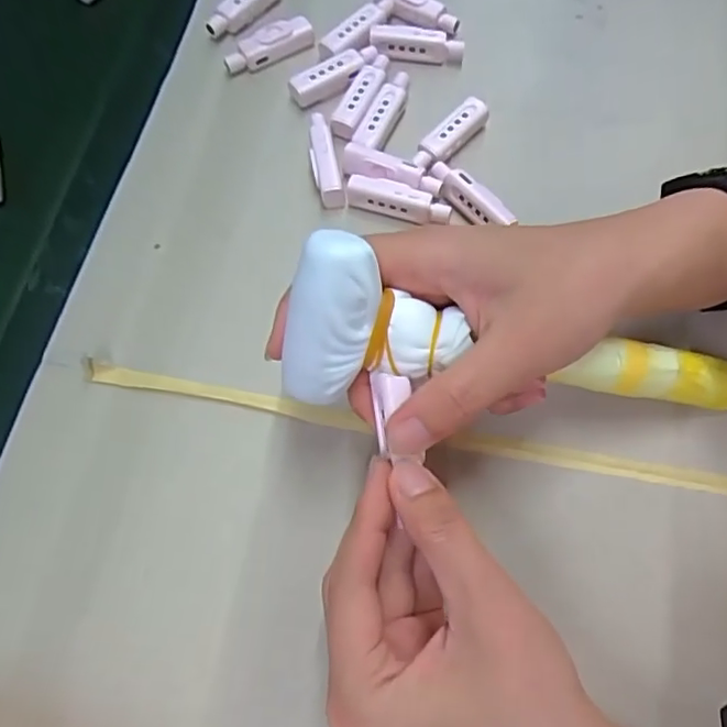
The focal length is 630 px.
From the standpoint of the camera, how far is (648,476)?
28.4 cm

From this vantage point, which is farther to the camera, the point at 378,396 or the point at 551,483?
the point at 551,483

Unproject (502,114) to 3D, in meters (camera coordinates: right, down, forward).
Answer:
(0.085, -0.150, 0.390)

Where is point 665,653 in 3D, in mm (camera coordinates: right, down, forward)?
(129, 124, 251)

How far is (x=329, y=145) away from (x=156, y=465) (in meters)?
0.192

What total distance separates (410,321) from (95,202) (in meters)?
0.222

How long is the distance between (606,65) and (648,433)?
0.248 m

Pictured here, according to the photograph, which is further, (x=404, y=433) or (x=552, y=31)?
(x=552, y=31)

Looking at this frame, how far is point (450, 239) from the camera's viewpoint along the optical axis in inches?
9.29

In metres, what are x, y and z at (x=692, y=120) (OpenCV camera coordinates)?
(0.204, -0.150, 0.387)

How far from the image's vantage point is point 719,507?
27.6 centimetres

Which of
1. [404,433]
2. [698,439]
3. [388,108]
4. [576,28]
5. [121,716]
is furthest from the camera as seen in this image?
[576,28]

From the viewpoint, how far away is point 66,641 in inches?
10.50

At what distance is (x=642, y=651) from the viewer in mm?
252

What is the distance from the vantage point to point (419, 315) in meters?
0.240

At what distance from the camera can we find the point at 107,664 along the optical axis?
0.864 feet

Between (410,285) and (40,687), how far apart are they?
220mm

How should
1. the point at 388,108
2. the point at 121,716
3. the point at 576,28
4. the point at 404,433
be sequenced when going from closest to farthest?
1. the point at 404,433
2. the point at 121,716
3. the point at 388,108
4. the point at 576,28

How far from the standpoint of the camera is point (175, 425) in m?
0.309

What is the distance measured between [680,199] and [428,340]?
4.93 inches

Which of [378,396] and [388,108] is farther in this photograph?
[388,108]

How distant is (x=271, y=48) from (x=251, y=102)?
0.111 feet

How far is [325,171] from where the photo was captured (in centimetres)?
35.4
